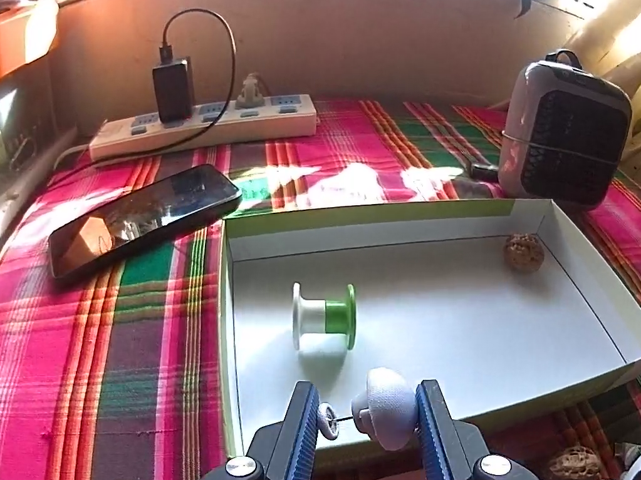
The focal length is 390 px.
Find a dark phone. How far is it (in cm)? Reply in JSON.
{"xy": [143, 218], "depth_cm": 25.2}
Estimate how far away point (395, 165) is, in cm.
35.1
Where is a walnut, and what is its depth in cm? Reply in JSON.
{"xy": [521, 249], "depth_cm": 24.4}
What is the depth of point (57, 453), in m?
0.139
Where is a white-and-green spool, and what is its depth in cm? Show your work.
Pixel: (323, 316)
Edge pixels: (292, 316), (356, 316)
Size in the image = 356 - 292 = 64 px
Physical size: about 3.0 cm
Depth = focal length * physical size / size in the image = 390 * 3.0 / 64 = 18.3 cm
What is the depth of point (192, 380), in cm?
18.2
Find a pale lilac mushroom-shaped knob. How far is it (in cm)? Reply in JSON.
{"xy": [383, 410], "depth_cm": 10.5}
